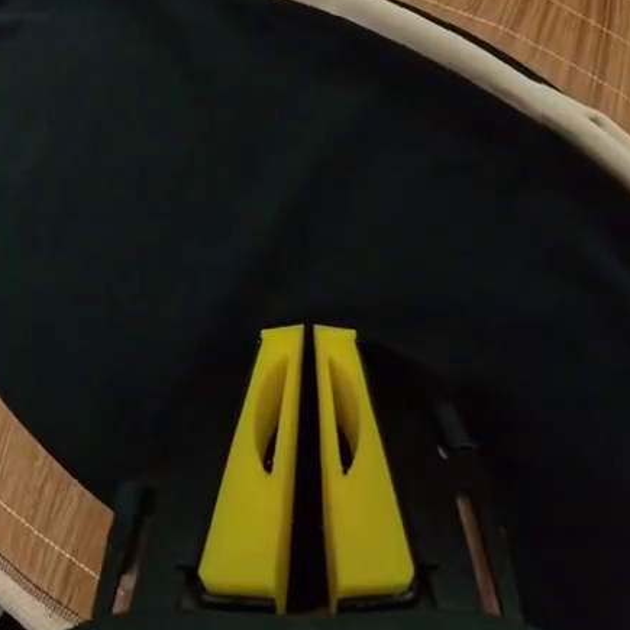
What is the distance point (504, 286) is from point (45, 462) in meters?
0.260

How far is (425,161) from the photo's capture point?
0.182 m

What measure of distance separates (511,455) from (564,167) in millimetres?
138

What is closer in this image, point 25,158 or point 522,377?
point 522,377

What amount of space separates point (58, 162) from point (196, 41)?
0.348 feet

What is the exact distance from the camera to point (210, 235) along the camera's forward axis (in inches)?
7.42

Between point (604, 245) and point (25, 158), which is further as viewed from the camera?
point (25, 158)

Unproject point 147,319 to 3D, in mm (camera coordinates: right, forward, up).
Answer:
(-82, 188, -1)

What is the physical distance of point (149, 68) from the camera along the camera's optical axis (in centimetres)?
20.1

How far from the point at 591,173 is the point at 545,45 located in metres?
0.110

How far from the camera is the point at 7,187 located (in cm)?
20.2

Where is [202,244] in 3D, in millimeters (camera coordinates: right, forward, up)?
(-54, 188, 35)

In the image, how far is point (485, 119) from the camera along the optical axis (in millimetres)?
177

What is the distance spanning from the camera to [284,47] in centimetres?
19.4

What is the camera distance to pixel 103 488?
178mm

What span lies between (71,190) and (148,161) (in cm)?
5.0

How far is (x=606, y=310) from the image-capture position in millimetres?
163

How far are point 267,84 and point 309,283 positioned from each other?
0.357 ft

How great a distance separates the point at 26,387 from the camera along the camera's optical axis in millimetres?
188

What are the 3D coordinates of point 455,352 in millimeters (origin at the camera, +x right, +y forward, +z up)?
(61, 169, -16)
